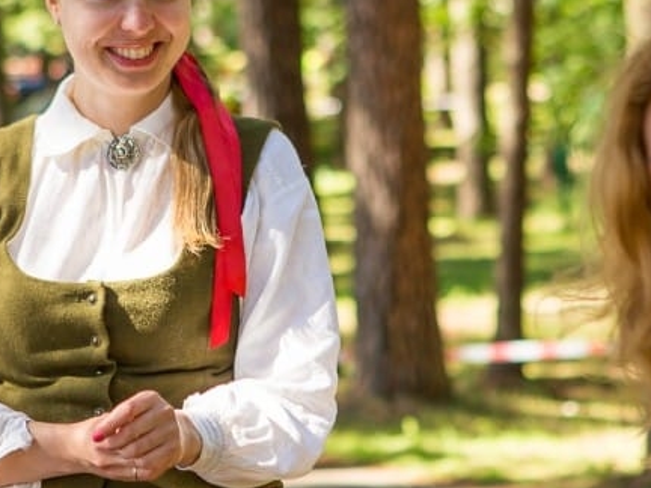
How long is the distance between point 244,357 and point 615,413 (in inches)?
524

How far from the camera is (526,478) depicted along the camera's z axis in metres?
13.3

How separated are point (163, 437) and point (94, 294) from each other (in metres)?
0.31

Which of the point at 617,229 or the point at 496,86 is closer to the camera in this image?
the point at 617,229

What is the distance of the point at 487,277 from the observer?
26456mm

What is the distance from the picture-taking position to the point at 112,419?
3199 millimetres

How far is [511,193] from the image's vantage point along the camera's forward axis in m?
17.6

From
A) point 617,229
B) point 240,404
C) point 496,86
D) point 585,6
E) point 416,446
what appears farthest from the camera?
point 496,86

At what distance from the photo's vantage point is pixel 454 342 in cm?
2098

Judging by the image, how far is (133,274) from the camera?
11.4ft

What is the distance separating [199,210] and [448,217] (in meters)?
32.0

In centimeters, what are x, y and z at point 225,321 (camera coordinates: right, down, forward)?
(-16, 13, 349)

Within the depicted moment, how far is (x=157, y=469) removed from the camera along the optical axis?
326 centimetres

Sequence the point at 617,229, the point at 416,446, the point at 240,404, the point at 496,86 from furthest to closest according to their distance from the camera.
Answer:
the point at 496,86, the point at 416,446, the point at 240,404, the point at 617,229

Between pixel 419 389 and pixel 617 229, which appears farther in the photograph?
pixel 419 389

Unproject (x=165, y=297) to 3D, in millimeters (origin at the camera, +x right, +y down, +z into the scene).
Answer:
(-256, 85, 3450)

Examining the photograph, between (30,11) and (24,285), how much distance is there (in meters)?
43.4

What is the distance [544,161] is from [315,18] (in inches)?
258

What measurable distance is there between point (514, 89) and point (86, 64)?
14.6 meters

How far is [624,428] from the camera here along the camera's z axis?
1554 cm

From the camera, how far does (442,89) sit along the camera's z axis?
53.8m

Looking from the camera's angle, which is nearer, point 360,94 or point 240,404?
point 240,404

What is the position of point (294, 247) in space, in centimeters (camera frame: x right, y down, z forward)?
(-5, 1, 357)
